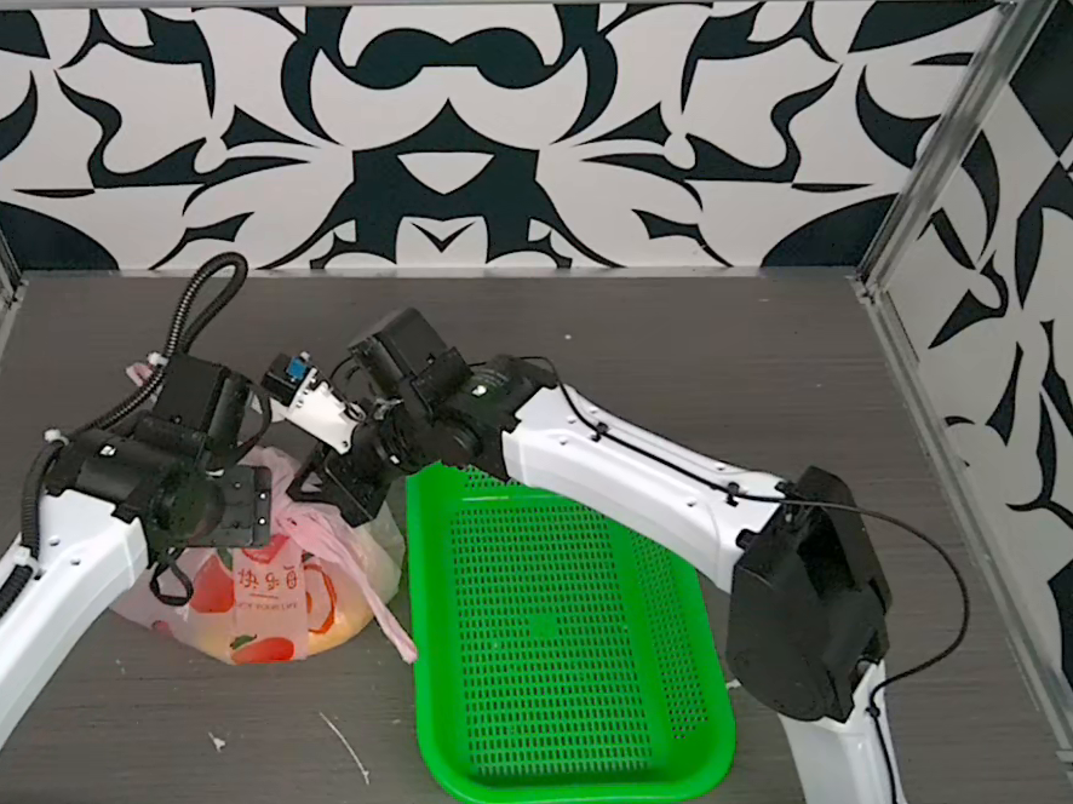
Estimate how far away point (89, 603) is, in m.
0.523
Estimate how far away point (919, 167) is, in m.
1.152
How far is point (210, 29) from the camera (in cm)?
101.9
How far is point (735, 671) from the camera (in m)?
0.566
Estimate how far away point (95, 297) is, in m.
1.246
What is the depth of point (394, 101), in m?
1.091
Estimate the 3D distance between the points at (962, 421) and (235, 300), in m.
0.909
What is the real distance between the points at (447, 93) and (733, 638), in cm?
73.9
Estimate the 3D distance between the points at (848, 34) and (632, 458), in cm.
71.6
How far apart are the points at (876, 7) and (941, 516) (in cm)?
56.6
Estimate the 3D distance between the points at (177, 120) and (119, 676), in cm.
63.3
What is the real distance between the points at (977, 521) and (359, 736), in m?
0.753
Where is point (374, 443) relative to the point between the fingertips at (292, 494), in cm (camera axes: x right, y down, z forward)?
7.8, -5.4, -9.2
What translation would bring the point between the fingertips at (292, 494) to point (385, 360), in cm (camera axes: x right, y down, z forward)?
8.8, -12.2, -13.6
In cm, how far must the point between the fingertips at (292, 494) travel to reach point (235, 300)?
21.1
